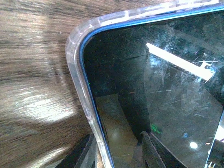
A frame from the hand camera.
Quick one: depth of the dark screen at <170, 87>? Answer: 9.5cm
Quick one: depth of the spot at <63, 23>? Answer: 6.4cm
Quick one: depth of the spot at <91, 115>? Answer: 8.6cm
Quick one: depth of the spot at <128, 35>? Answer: 7.2cm
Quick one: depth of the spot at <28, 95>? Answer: 6.2cm
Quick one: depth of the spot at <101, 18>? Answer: 7.5cm
